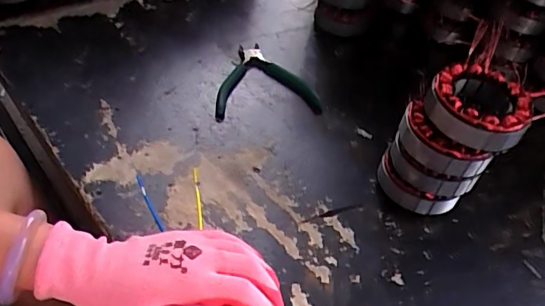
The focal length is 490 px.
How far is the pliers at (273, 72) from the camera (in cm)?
63.8
